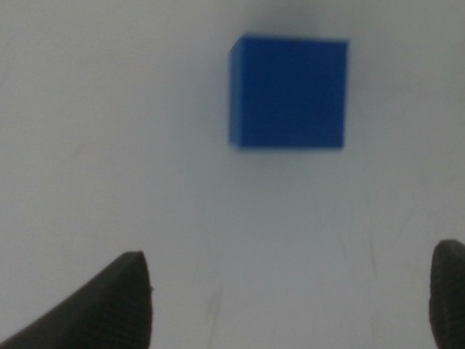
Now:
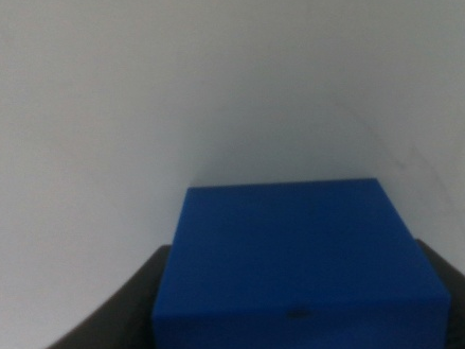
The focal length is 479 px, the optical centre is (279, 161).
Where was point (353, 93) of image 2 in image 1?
[303, 29]
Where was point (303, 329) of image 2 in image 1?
[279, 76]
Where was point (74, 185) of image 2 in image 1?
[172, 42]
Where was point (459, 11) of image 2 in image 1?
[349, 3]
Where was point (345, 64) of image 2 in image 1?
[301, 15]
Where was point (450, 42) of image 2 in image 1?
[345, 16]
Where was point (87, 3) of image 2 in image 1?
out of view
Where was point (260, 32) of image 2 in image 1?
out of view
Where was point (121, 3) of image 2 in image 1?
out of view
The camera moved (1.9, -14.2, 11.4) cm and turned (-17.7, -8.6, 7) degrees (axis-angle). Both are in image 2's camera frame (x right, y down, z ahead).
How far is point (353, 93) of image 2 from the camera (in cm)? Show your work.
Match in image 1: (303, 29)
Lens distortion: small
With the camera's turn undone = (303, 29) rotated by (17.7, 8.6, -7) degrees = (357, -163)
Parallax in y = -163 - 93 = -256 px
Pixels from centre = -163 - 161 = -324 px
Depth = (focal length * move down - pixels from centre * move ahead) / parallax = (479 * (-14.2) - (-324) * 11.4) / (-256) = (-6801.8 - (-3693.6)) / (-256) = -3108.2 / (-256) = 12.1 cm
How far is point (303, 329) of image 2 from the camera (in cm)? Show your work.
Match in image 1: (279, 76)
Lens distortion: small
With the camera's turn undone = (279, 76) rotated by (17.7, 8.6, -7) degrees = (334, -97)
Parallax in y = -97 - 329 = -426 px
Pixels from centre = -97 - 161 = -258 px
Depth = (focal length * move down - pixels from centre * move ahead) / parallax = (479 * (-14.2) - (-258) * 11.4) / (-426) = (-6801.8 - (-2941.2)) / (-426) = -3860.6 / (-426) = 9.1 cm
